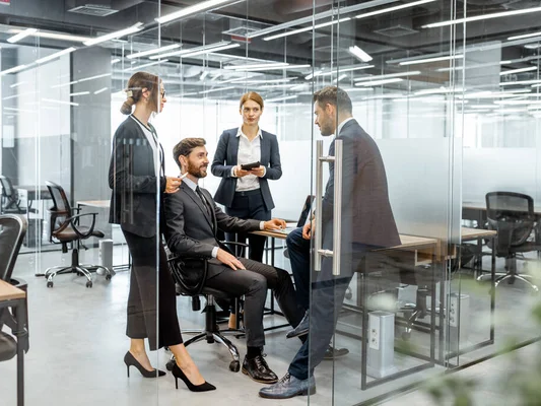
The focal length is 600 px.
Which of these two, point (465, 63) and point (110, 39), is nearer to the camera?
point (110, 39)

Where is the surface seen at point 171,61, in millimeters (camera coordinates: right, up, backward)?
(-1135, 1616, -6848)

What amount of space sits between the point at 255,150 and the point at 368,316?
6.92ft

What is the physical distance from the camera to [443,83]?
10.9 ft

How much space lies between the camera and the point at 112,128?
257 centimetres

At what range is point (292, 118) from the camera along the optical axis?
7195 mm

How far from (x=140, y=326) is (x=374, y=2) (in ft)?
5.95

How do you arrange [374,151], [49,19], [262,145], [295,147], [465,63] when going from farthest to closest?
[295,147] > [262,145] > [465,63] > [374,151] > [49,19]

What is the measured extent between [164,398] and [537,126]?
310 cm

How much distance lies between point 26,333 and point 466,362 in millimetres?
2627

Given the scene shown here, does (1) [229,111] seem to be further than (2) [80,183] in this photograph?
Yes

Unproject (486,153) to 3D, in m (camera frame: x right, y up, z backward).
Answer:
(1.42, 0.32, -3.90)

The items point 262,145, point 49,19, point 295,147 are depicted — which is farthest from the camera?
point 295,147

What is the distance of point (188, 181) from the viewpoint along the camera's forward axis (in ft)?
12.1

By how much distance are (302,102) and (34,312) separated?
5267 mm

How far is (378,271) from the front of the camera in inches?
113

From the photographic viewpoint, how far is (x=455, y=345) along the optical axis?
371 cm

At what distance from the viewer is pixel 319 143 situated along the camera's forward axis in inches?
103

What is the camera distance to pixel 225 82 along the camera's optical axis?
23.3 ft

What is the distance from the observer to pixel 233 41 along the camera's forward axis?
7043 millimetres

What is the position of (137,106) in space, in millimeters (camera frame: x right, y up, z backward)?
(-576, 420, -2604)

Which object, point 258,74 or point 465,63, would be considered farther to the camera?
point 258,74

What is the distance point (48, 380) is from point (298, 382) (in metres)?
1.33
